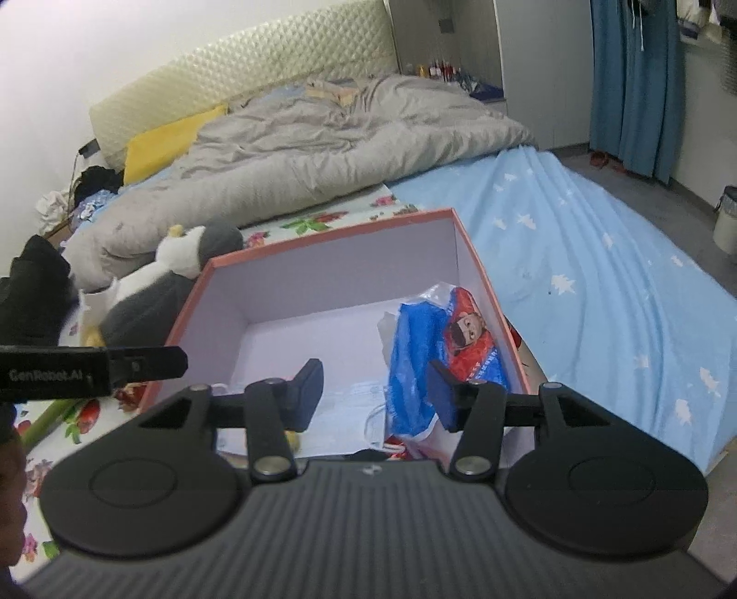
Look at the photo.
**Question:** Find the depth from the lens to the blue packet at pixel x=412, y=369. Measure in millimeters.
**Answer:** 272 mm

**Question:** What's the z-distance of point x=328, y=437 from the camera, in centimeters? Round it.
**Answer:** 28 cm

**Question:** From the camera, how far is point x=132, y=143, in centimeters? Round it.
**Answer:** 143 cm

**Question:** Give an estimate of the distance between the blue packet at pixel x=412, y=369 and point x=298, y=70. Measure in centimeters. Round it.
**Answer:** 179 cm

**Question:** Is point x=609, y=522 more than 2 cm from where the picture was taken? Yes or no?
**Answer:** yes

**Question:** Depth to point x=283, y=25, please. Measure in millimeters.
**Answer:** 1354 mm

